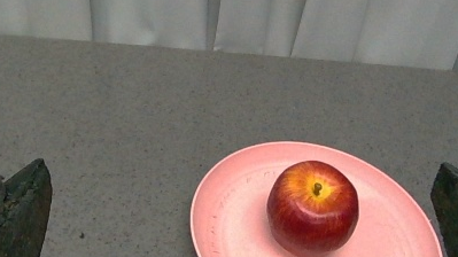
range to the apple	0.381 meters
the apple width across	0.076 meters
